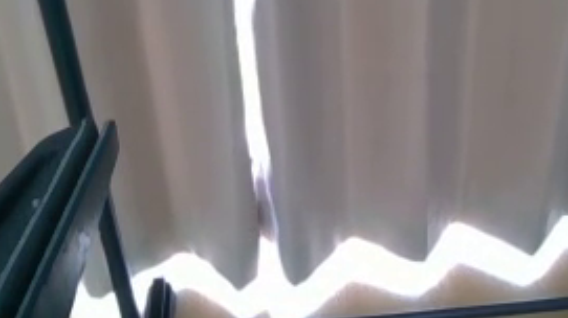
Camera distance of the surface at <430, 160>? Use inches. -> 37
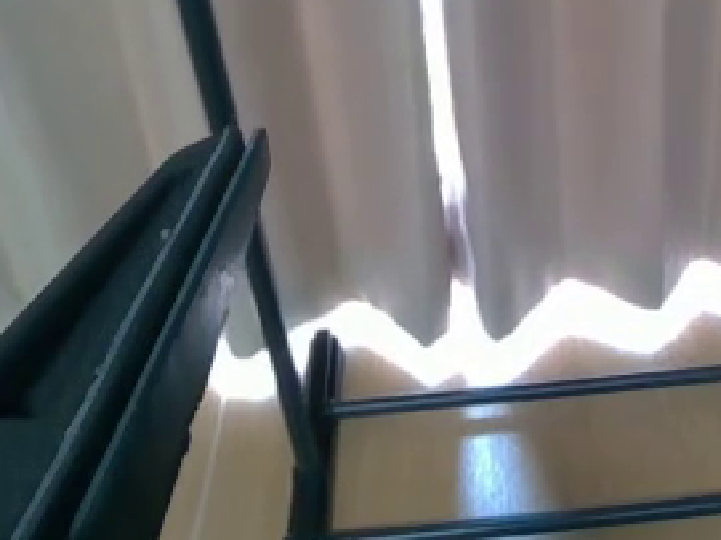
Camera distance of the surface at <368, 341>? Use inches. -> 43
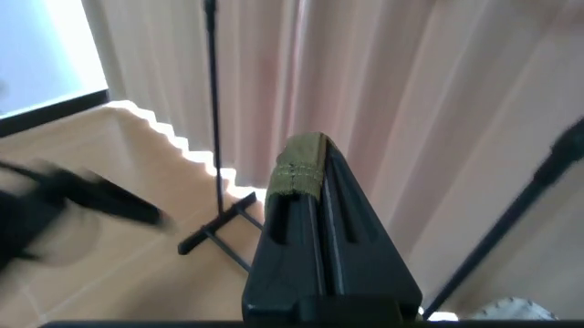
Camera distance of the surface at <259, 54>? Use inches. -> 31
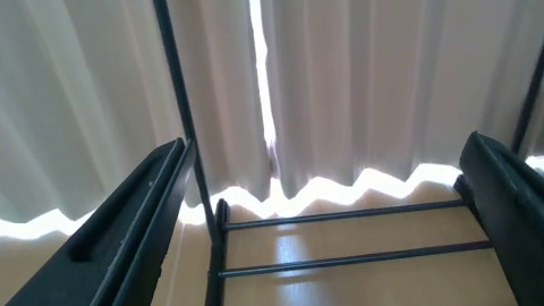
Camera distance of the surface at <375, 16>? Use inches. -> 34
